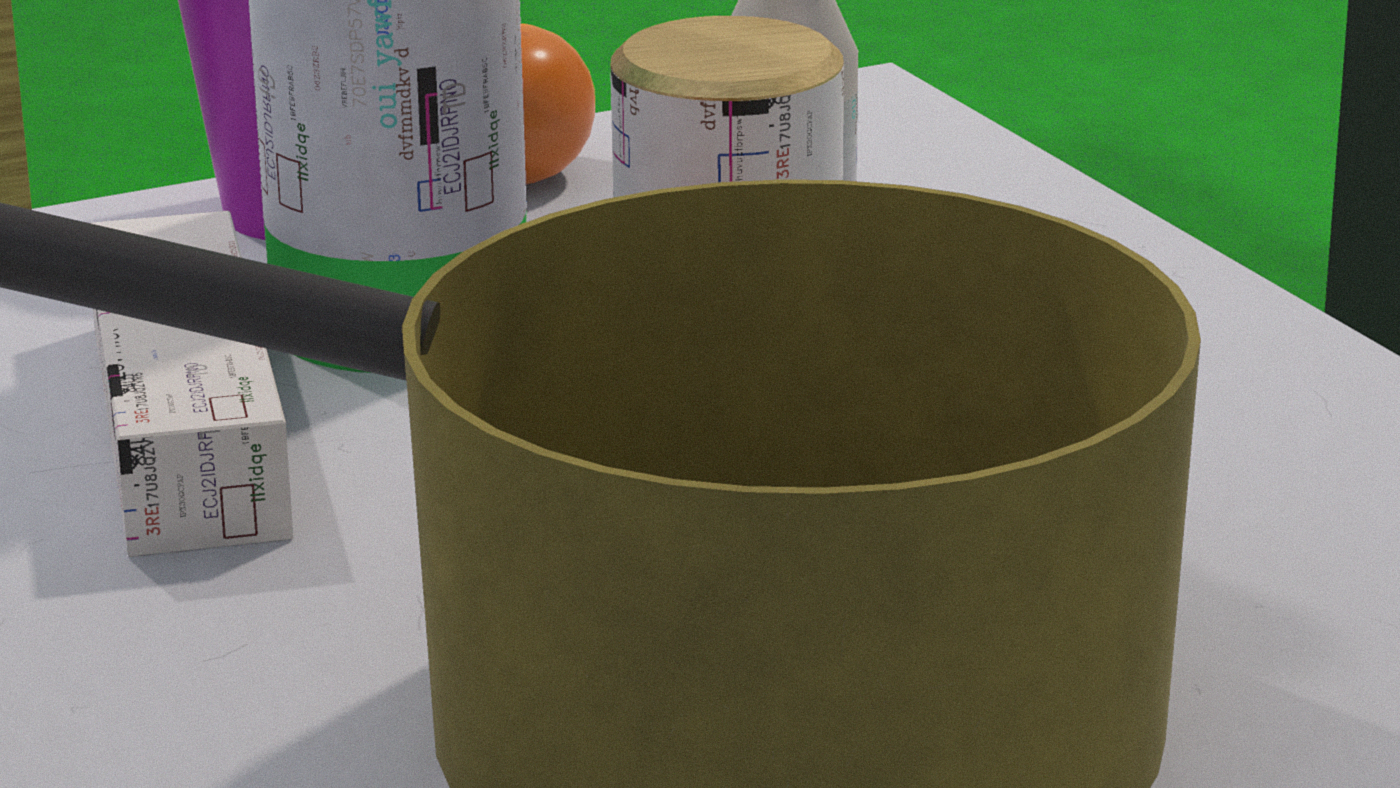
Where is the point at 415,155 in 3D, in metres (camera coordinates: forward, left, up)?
(1.051, 0.091, 0.076)

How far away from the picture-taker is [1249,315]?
1119 mm

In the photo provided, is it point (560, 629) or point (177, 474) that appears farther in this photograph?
point (177, 474)

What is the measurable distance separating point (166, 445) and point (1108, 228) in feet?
1.303

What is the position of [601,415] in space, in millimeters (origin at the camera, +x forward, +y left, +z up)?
(923, 28, -6)

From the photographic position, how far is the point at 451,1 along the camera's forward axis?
1.036 metres

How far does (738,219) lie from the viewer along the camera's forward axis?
3.008 feet

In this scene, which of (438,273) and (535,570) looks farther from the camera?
(438,273)

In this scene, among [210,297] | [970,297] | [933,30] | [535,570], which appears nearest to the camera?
[535,570]

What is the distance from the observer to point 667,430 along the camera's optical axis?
936 millimetres

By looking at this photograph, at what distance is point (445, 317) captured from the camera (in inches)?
33.78

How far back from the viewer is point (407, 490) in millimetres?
1000

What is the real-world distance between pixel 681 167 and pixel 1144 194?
2579 millimetres

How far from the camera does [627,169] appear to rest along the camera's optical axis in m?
1.036

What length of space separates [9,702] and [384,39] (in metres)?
0.261

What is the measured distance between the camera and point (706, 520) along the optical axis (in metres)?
0.741

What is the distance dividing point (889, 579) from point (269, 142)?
0.393 meters
